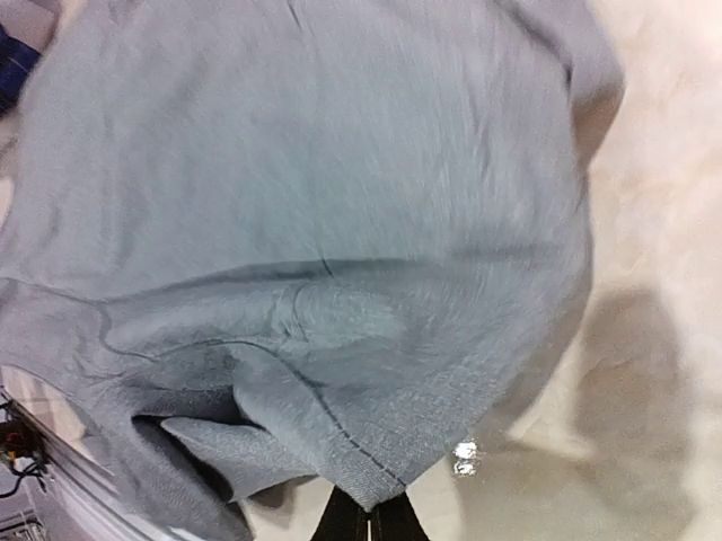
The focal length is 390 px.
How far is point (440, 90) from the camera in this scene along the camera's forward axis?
0.139 m

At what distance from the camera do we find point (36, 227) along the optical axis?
0.992ft

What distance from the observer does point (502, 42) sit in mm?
124

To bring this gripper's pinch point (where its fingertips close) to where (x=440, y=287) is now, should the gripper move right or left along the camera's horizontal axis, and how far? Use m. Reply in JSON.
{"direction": "right", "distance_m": 0.027}

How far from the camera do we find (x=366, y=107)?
0.153 m

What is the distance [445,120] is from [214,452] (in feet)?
0.643

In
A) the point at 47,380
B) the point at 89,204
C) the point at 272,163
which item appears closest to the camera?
the point at 272,163

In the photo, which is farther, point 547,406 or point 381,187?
point 381,187

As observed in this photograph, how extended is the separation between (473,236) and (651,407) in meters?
0.094

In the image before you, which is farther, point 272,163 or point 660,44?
point 272,163

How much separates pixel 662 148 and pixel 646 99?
1.9 cm

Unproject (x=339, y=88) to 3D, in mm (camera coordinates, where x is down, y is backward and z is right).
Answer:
(-80, -158, -11)

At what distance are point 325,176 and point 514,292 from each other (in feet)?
0.299

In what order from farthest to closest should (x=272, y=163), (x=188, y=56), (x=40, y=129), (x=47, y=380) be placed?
(x=40, y=129) > (x=47, y=380) > (x=188, y=56) > (x=272, y=163)

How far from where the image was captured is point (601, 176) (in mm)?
116

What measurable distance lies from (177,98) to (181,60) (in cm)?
3.0

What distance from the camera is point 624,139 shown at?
0.111m

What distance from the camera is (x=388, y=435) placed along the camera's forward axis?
0.338ft

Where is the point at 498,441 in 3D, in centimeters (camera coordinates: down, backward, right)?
(6.6, -13.1, 5.2)

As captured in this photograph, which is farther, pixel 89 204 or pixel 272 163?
pixel 89 204

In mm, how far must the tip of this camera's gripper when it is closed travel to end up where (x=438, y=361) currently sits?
49

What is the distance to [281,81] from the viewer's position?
172 mm

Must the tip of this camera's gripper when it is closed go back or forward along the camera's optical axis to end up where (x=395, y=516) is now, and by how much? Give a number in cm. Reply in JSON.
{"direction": "back", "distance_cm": 3.1}

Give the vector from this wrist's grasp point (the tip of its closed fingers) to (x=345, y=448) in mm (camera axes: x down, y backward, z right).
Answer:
(-3, -7, -6)

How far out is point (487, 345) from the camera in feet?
0.416

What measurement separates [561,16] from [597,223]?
0.278ft

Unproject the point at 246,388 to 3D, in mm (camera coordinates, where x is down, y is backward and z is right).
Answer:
(56, -169, -54)
